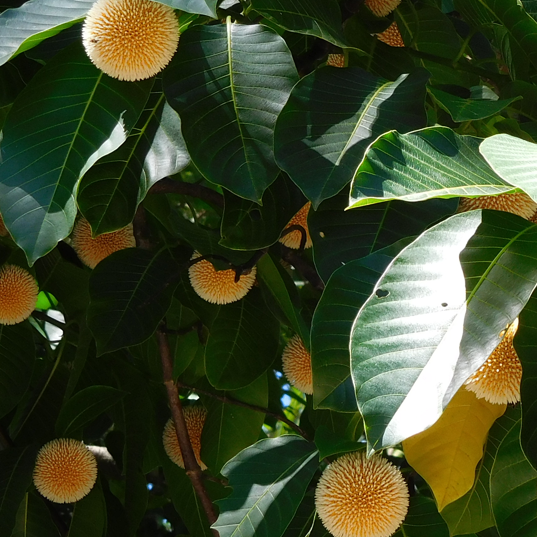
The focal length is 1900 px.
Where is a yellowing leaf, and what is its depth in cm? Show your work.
Location: (453, 446)
Edges: (431, 490), (479, 397)
Apparent span = √((479 − 431)² + (490 − 397)²) = 105 px
Real span ≈ 5.4 cm
Depth = focal length × real span / apparent span = 1900 × 5.4 / 105 = 97.7 cm
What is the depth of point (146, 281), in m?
1.29
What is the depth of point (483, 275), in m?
0.88
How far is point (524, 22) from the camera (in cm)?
101.1
